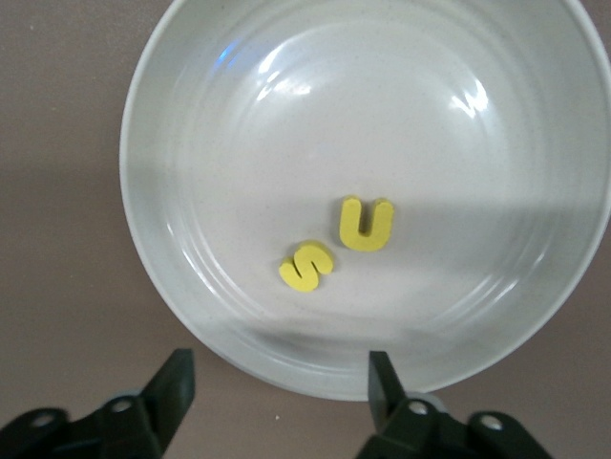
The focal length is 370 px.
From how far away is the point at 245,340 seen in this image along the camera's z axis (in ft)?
0.585

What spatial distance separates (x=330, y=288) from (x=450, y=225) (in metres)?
0.064

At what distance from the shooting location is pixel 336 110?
160 mm

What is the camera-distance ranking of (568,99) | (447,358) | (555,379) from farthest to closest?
1. (555,379)
2. (447,358)
3. (568,99)

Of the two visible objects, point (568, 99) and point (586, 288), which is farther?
point (586, 288)

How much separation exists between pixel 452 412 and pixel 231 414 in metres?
0.125

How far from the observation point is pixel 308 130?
0.535ft

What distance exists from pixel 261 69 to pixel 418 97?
6.8 cm

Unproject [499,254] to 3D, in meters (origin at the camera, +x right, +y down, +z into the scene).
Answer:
(0.088, 0.011, 0.169)

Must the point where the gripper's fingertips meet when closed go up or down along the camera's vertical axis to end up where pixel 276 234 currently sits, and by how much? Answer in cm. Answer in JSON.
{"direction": "up", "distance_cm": 5.8}

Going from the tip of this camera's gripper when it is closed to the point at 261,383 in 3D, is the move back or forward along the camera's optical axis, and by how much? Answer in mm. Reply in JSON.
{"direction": "forward", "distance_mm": 43}

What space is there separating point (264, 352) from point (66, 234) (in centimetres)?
11.8

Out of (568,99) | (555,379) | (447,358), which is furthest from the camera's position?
(555,379)

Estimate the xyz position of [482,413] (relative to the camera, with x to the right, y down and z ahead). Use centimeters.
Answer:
(5.0, 5.2, 10.4)

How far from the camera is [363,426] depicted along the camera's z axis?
0.210 m

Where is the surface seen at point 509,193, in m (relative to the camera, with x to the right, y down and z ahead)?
(0.090, -0.017, 0.163)

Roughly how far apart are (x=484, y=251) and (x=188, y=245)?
0.452ft

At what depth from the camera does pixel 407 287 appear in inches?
7.09

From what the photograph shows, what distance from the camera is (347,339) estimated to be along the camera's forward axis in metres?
0.186

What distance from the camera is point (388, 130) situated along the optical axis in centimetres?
16.1

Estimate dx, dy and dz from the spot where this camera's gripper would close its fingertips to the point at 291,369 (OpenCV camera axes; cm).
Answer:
(0.3, 0.8, 1.6)

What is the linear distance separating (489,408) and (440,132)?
0.153m

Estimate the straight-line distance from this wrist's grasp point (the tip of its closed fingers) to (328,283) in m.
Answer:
0.044

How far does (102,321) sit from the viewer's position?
20.1 centimetres

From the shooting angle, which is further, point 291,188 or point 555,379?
point 555,379

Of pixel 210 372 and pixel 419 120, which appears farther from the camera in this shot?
pixel 210 372

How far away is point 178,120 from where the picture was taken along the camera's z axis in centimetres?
15.7
